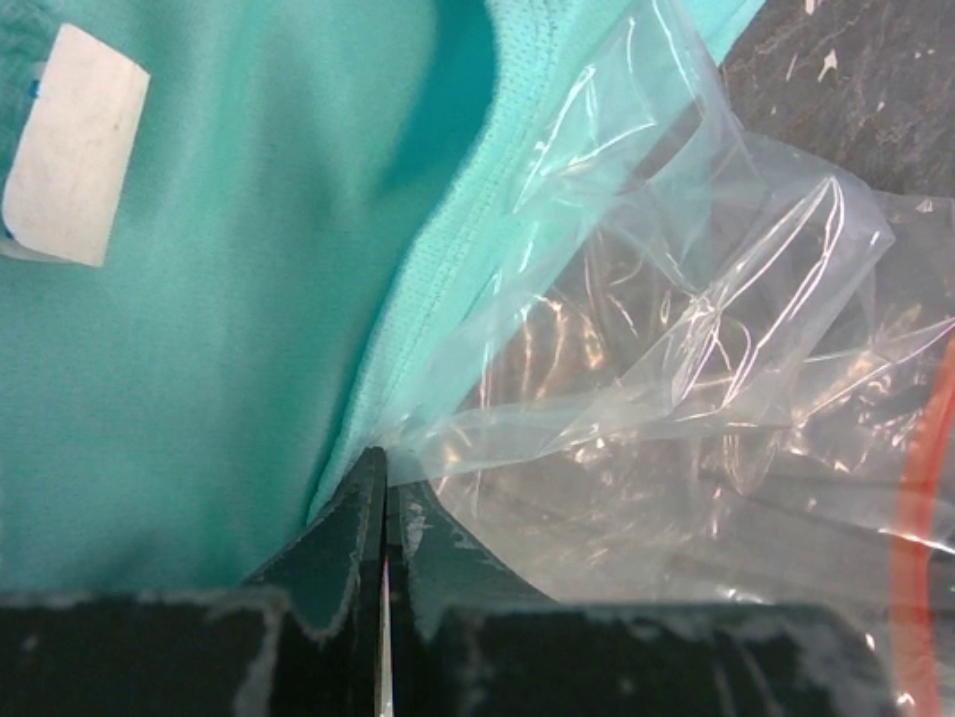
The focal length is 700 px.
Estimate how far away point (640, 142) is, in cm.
16.8
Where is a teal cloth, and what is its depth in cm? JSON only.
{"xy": [137, 423], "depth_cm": 11.6}
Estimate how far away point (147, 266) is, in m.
0.111
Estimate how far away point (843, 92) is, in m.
0.227
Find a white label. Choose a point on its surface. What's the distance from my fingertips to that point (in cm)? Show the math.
Where the fingertips would meet: pixel (385, 458), depth ≈ 14.9 cm
White label: pixel (68, 171), depth ≈ 9.4 cm
Ahead = object depth − fingertip depth = 9.4 − 14.9 = -5.5 cm
Right of the fingertips ≈ -4.2 cm
Down from the fingertips ≈ -4.6 cm
Distance = √(ahead² + right² + down²) = √((-5.5)² + (-4.2)² + (-4.6)²) = 8.3 cm
